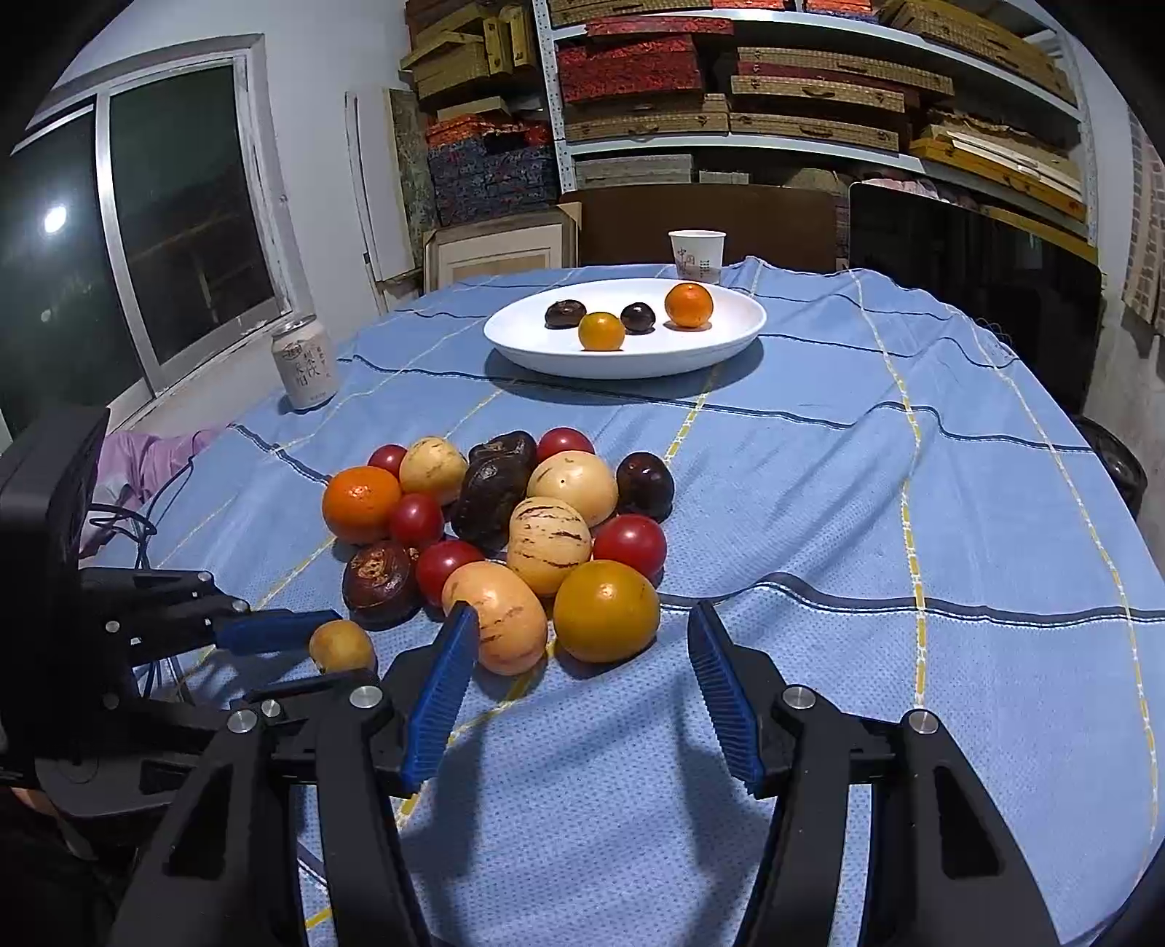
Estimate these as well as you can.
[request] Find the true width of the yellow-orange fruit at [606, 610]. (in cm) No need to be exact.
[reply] 4
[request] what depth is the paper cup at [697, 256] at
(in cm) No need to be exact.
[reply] 48
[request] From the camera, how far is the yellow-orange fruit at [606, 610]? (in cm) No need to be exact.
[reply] 14
